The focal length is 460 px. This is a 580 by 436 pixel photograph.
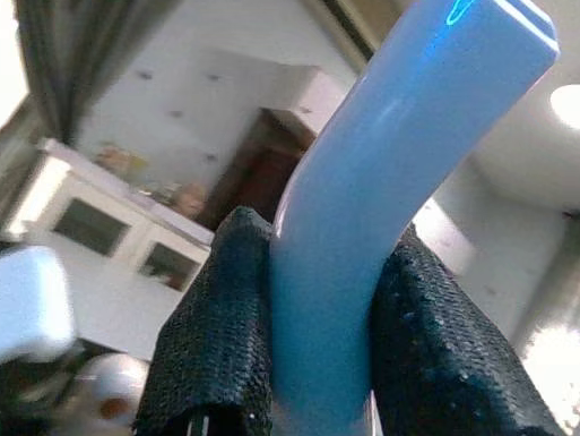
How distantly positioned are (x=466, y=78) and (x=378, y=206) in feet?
0.08

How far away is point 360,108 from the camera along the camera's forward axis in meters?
0.07

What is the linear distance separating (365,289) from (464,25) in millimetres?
43

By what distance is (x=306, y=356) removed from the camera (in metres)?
0.08

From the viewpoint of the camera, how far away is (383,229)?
0.07m

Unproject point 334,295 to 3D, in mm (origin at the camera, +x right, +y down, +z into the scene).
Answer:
(7, 12, 74)

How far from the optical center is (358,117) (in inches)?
2.93

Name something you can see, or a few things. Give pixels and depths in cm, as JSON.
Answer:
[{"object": "blue handle", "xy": [386, 156], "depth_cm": 7.1}]

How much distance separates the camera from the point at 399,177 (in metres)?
0.07

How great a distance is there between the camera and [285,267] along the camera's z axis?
0.256ft

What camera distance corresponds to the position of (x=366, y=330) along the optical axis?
77 mm

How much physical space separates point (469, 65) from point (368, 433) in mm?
64

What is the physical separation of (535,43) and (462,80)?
1.3 centimetres

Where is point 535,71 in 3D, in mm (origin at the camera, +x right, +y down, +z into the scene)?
(39, -23, 74)

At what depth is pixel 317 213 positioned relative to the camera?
7.5 cm
